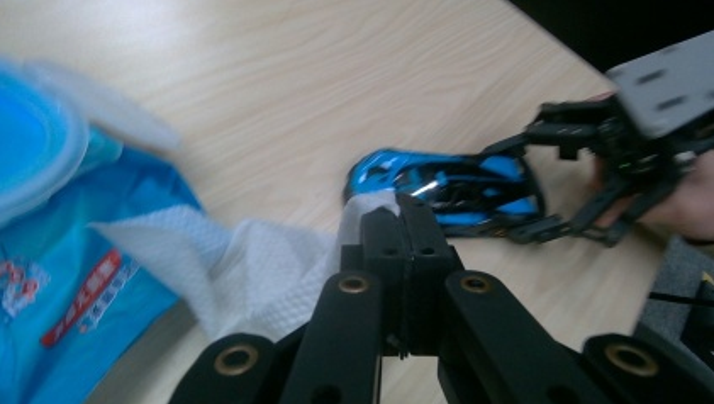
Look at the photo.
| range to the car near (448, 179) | 27 centimetres |
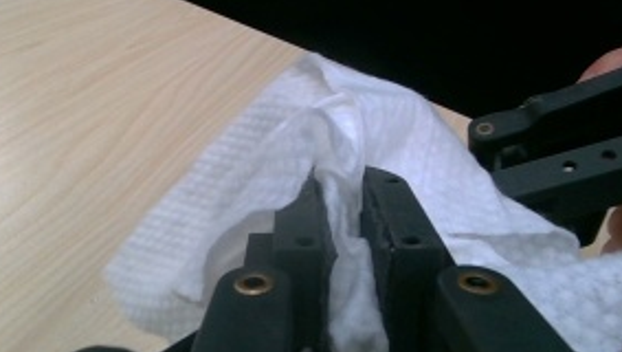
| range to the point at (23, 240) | 24 centimetres |
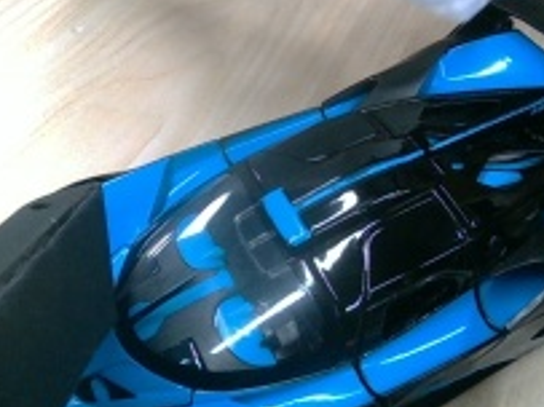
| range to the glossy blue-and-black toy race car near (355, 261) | 9 centimetres |
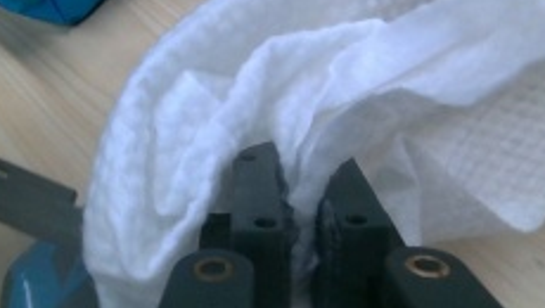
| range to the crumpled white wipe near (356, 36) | 9 centimetres |
